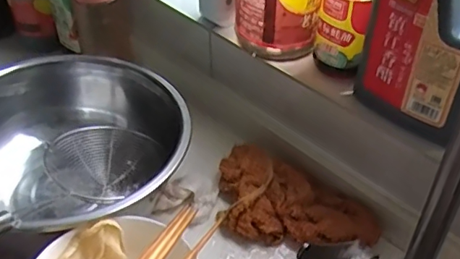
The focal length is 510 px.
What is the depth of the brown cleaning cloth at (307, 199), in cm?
61.0
